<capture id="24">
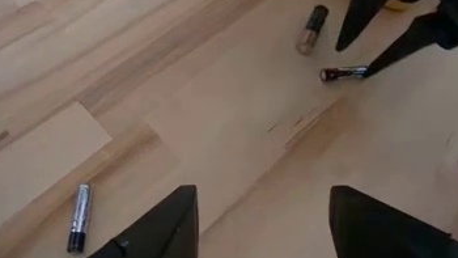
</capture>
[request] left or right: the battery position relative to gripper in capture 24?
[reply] Left.
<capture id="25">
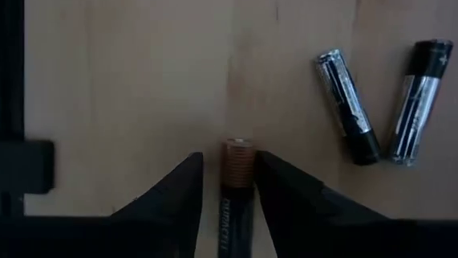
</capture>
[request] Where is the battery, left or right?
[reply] Right.
